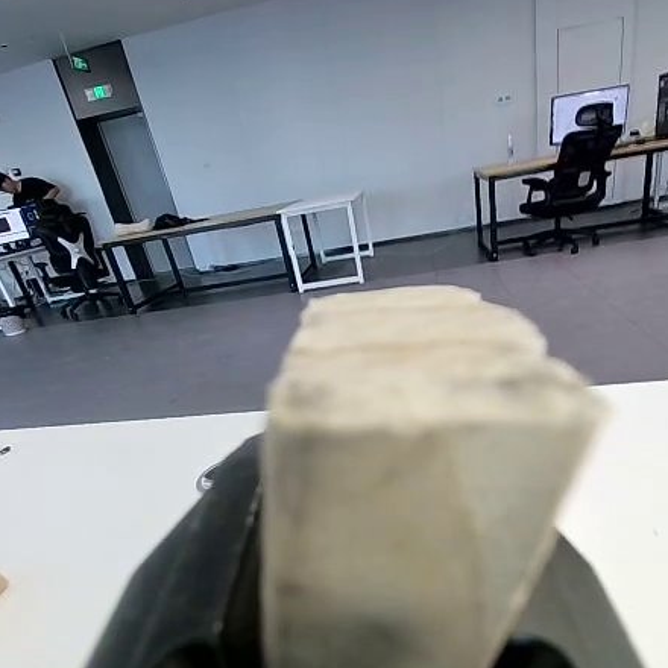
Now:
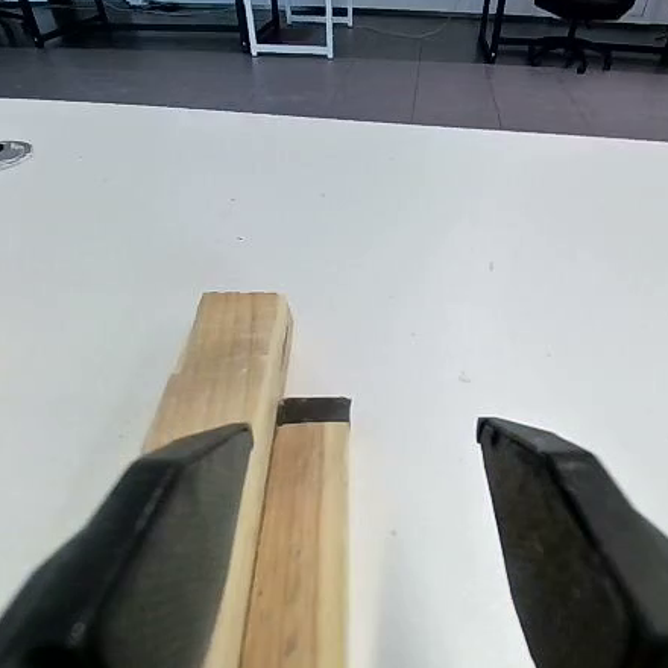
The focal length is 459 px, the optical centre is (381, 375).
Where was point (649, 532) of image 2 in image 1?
on the gripper
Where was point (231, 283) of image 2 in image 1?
hidden
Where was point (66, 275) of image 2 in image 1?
hidden
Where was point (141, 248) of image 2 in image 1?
hidden
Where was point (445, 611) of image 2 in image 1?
out of view
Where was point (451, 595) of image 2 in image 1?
out of view
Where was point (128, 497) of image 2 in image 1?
on the gripper
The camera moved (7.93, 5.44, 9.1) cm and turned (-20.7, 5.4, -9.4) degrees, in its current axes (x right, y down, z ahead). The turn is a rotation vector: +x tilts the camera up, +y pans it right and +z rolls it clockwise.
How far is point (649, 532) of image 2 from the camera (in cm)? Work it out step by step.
Same point in image 1: it moves with the camera, so can't triangulate
Estimated depth ≈ 6.0 cm
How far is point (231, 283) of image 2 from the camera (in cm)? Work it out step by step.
Same point in image 1: hidden, so can't triangulate
Estimated depth ≈ 25.5 cm
